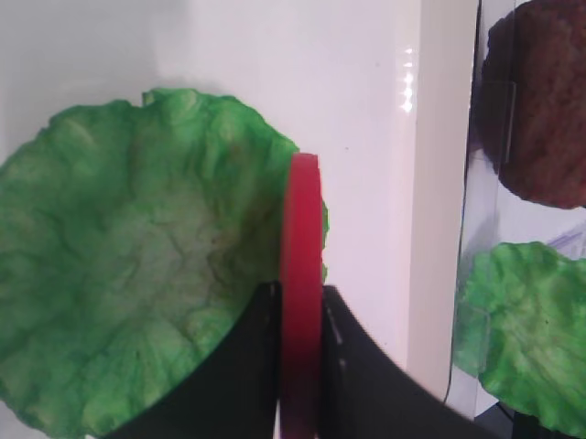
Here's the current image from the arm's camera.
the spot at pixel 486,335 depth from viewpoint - 11 inches
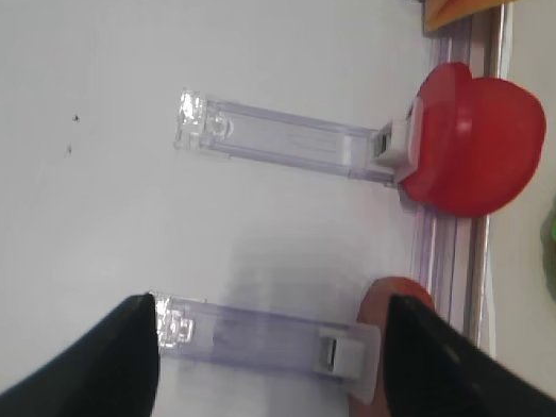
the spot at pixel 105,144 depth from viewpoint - 13 inches
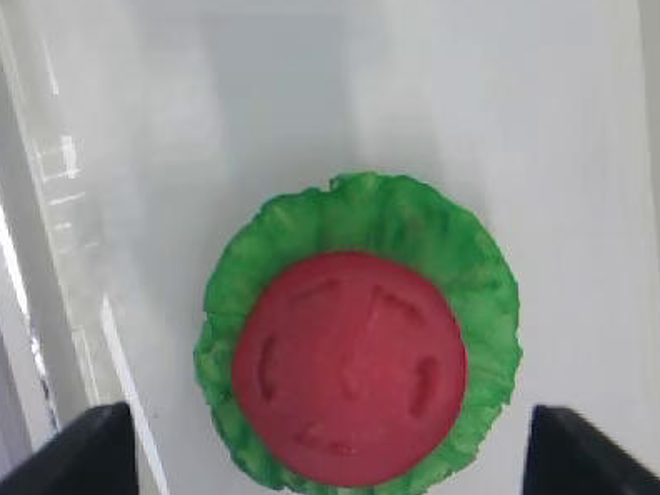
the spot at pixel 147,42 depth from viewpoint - 11 inches
